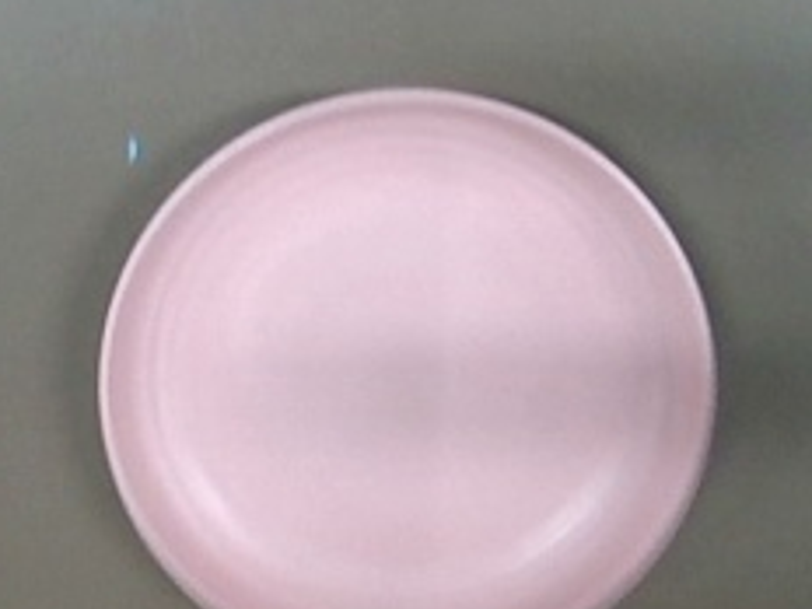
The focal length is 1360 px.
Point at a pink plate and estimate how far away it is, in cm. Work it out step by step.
Position in the image: (407, 383)
Opposite edges: (99, 385), (715, 385)
Span in pixels = 715 - 99 = 616 px
Real span ≈ 20.3 cm
Depth = focal length * real span / span in pixels = 1360 * 20.3 / 616 = 44.8 cm
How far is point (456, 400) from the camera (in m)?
0.466
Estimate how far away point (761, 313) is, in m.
0.453
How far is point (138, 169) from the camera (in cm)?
45.4
